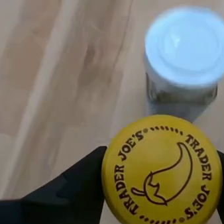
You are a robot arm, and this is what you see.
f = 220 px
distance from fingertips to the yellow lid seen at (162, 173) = 2.9 cm
